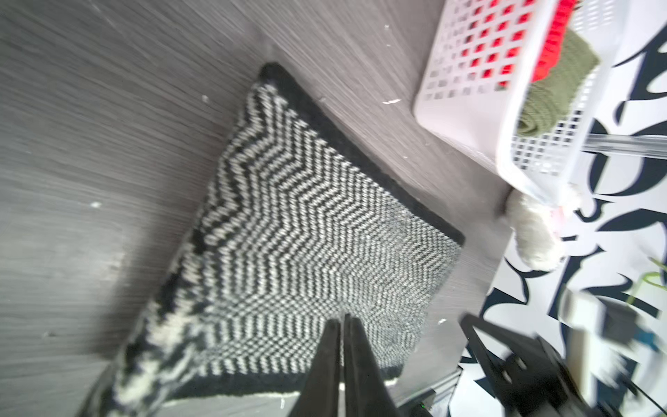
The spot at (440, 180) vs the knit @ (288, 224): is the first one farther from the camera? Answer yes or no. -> Yes.
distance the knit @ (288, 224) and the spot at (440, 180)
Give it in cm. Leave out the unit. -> 23.9
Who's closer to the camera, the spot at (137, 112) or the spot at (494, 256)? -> spot at (137, 112)
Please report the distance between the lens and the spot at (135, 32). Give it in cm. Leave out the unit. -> 10.8
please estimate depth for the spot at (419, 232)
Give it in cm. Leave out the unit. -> 28.7
